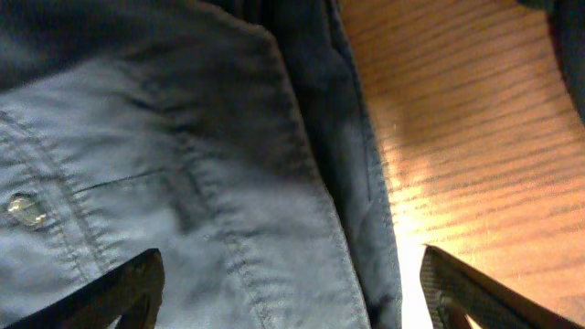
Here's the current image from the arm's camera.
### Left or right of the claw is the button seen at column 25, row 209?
left

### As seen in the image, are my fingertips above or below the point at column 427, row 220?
below

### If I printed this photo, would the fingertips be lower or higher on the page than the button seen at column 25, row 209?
lower

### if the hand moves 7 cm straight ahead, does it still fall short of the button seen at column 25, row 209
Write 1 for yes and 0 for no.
0

